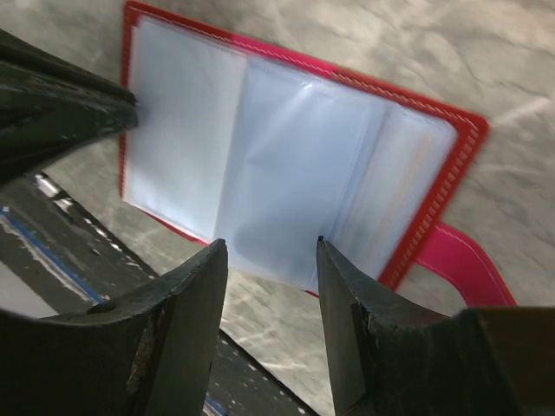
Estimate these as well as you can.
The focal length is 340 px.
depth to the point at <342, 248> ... 15.7 cm
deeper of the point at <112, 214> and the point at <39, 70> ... the point at <112, 214>
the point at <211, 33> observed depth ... 14.2 cm
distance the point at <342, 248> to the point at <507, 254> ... 6.5 cm
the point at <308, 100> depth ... 13.7 cm
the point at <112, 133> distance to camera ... 15.5 cm
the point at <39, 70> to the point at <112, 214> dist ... 10.6 cm
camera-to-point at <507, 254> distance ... 13.0 cm
